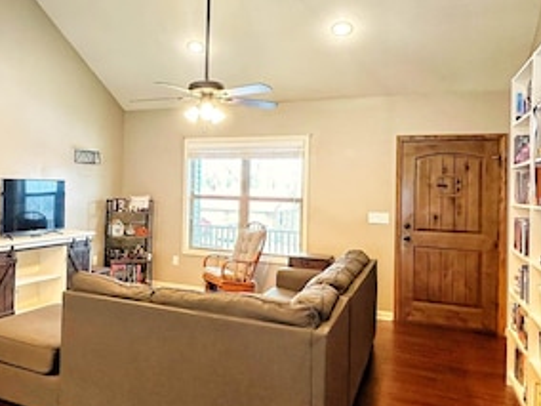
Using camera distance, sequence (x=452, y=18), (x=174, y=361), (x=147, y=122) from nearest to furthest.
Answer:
(x=174, y=361)
(x=452, y=18)
(x=147, y=122)

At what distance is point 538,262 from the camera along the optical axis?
3436 millimetres

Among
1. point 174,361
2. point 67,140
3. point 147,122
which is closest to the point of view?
point 174,361

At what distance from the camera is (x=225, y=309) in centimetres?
249

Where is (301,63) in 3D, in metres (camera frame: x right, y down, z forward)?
(0.28, -1.51, 5.56)

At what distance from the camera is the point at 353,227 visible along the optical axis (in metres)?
6.07

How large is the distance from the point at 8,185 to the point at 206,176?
2.74m

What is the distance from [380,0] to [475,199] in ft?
7.54

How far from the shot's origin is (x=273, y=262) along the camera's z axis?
6335 millimetres

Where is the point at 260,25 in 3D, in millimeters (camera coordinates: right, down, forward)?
(-154, -1812, 5133)

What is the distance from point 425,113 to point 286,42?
1702mm

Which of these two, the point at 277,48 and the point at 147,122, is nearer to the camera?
the point at 277,48

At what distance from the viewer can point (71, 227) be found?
5.86m

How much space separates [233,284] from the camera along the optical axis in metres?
5.46

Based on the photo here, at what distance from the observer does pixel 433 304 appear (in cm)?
583

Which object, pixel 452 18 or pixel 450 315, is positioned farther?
pixel 450 315

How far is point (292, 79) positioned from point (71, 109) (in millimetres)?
2616

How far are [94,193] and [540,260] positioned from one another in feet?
15.8

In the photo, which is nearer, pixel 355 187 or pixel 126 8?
pixel 126 8

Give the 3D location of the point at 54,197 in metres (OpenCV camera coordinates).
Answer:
(-2.36, -0.07, 5.11)

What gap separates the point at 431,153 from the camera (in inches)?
229

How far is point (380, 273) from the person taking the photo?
599cm

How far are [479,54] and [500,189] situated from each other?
1.38 m
